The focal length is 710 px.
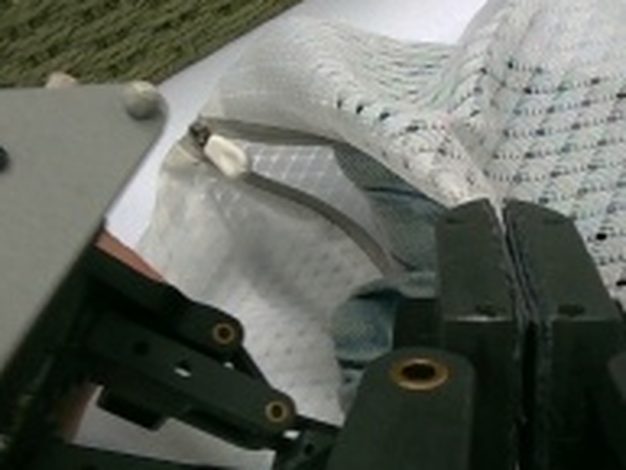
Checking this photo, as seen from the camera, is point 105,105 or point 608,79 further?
point 608,79

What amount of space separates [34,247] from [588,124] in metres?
0.125

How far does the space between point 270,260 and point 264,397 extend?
8.6cm

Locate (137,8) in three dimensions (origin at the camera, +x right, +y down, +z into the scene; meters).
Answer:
(-0.073, -0.098, 0.317)

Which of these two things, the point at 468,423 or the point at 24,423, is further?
the point at 24,423

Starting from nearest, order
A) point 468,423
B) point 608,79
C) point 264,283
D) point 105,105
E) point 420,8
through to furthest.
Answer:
1. point 468,423
2. point 105,105
3. point 608,79
4. point 264,283
5. point 420,8

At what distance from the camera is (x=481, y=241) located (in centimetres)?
9.6

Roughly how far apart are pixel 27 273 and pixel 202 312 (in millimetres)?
74

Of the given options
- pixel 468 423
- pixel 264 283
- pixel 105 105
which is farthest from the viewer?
pixel 264 283

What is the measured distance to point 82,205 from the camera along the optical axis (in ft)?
0.349

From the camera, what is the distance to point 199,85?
338 mm

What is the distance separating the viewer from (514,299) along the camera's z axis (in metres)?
0.085

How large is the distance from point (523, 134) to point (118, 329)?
4.03 inches

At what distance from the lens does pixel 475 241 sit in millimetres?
96

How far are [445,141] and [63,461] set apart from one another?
100mm

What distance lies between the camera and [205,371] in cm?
16.6

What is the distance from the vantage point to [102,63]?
0.322 metres

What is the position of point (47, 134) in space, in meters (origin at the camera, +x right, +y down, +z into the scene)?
(-0.037, -0.015, 0.108)

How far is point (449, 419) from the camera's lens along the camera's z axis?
0.064m

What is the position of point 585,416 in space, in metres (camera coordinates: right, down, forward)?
(0.031, 0.021, 0.076)

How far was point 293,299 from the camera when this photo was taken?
24.5 cm

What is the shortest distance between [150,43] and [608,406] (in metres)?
0.298
